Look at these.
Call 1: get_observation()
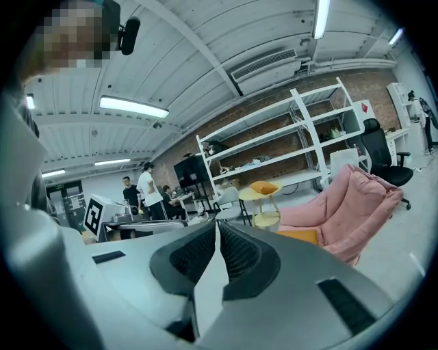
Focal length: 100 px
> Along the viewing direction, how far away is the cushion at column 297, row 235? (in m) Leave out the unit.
0.57
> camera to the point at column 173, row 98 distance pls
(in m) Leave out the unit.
1.84
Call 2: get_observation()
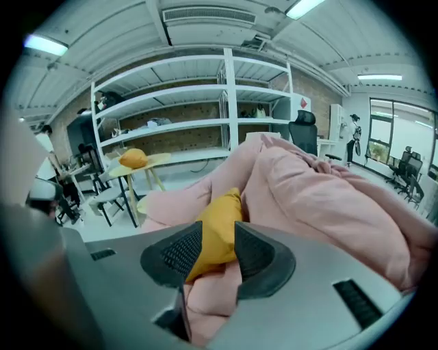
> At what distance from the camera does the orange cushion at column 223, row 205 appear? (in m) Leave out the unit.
0.26
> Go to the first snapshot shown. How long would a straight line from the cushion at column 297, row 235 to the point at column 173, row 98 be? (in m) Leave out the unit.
2.86
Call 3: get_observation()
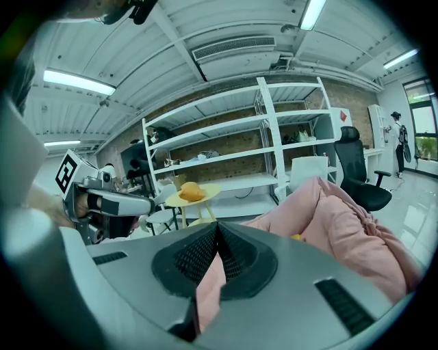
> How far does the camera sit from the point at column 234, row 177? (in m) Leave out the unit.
2.00
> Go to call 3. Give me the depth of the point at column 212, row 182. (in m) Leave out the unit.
2.05
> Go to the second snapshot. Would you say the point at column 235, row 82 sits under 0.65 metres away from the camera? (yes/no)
No
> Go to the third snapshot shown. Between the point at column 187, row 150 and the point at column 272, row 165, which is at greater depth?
point at column 187, row 150
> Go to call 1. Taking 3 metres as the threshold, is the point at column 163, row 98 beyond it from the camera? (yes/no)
No
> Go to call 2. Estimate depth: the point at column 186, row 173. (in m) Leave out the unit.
1.96
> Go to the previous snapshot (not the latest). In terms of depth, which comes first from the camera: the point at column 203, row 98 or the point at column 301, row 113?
point at column 301, row 113
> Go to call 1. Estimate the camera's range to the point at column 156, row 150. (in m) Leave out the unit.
4.16
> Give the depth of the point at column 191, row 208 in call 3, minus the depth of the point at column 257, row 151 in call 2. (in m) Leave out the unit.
1.67
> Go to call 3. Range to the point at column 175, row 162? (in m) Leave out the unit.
1.68
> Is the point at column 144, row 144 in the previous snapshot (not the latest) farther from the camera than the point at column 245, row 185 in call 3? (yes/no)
Yes
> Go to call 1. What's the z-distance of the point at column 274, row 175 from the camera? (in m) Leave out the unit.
2.18
